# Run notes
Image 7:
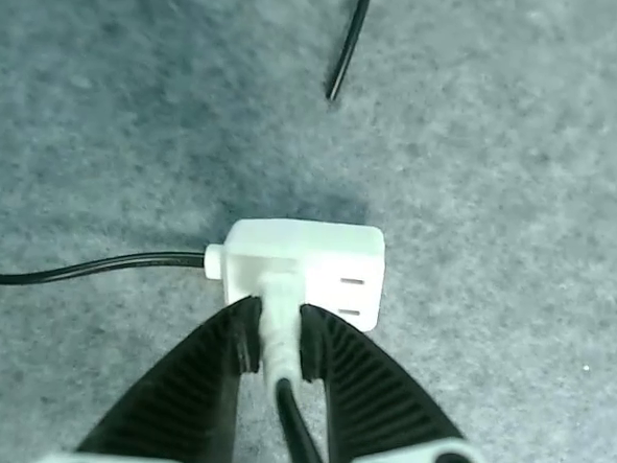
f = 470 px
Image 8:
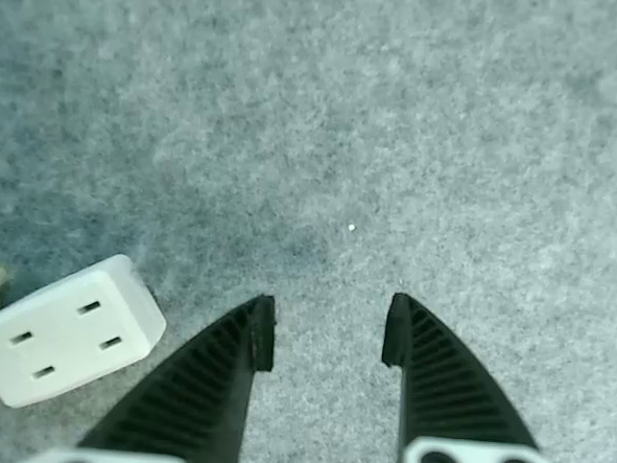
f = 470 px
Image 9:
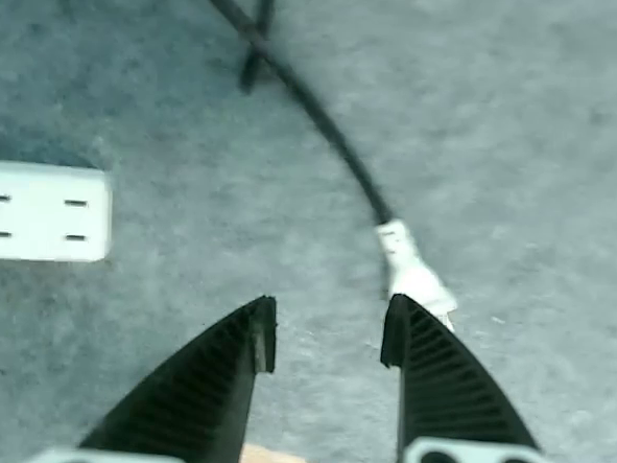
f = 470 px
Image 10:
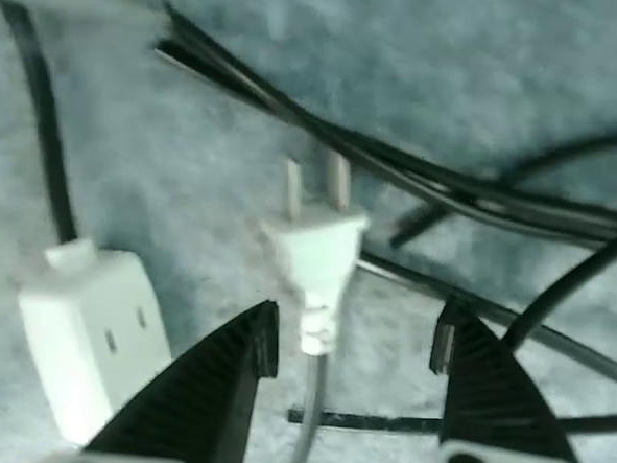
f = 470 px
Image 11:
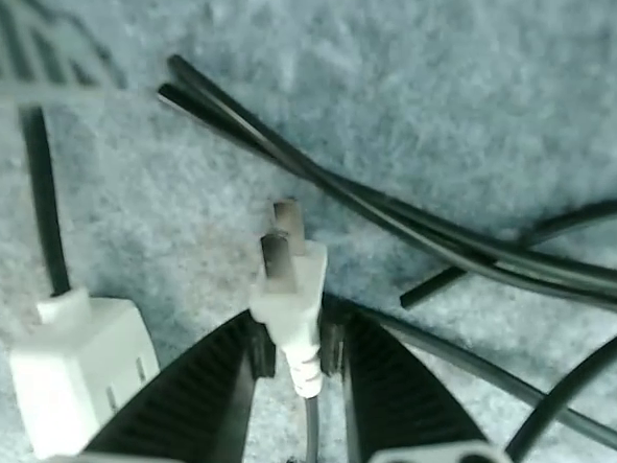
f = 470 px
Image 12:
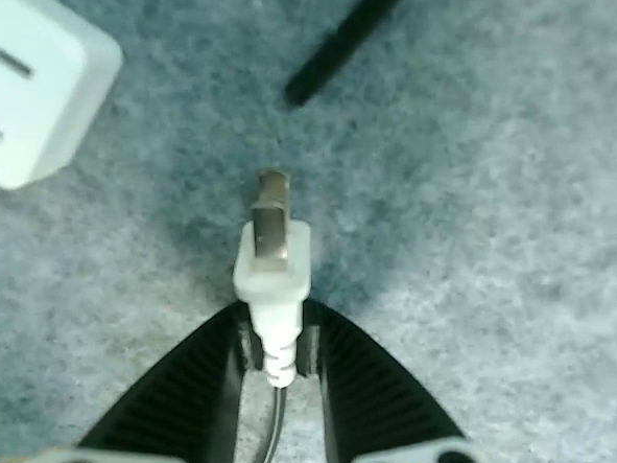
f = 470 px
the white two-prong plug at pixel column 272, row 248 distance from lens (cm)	7.9
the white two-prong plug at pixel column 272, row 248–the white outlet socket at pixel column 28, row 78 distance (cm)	4.2
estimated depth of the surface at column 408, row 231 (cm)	8.3
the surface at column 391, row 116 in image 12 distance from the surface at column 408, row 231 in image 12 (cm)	2.1
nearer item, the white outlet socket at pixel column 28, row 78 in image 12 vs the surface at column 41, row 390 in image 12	white outlet socket at pixel column 28, row 78 in image 12
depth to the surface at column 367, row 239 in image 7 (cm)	15.8
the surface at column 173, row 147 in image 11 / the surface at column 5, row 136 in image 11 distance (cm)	3.9
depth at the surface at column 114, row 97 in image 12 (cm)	7.8
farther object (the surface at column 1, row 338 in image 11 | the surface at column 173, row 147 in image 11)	surface at column 1, row 338 in image 11
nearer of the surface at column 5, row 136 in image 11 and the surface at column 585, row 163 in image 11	surface at column 585, row 163 in image 11
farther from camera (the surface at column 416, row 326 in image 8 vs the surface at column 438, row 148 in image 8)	surface at column 438, row 148 in image 8
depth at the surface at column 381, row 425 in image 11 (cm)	8.5
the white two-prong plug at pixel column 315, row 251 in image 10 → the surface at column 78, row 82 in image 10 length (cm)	7.3
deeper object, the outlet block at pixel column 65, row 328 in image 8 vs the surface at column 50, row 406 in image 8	surface at column 50, row 406 in image 8
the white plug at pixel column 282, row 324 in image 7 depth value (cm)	12.0
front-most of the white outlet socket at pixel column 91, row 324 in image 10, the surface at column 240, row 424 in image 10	surface at column 240, row 424 in image 10
